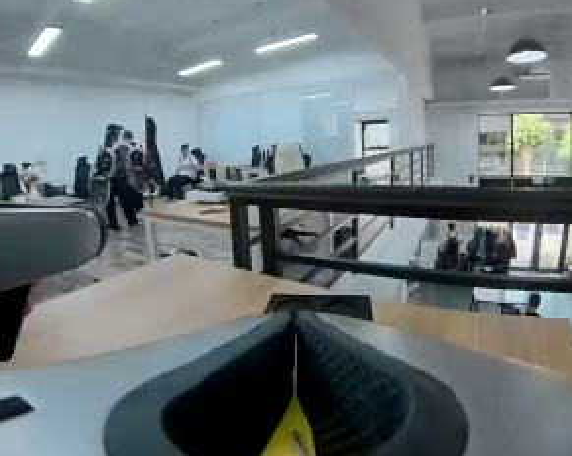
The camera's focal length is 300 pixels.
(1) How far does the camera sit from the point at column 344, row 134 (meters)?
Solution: 5.68
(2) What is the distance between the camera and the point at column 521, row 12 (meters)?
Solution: 3.37
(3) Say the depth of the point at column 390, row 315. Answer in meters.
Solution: 0.61
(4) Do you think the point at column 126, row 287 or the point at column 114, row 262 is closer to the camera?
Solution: point at column 126, row 287
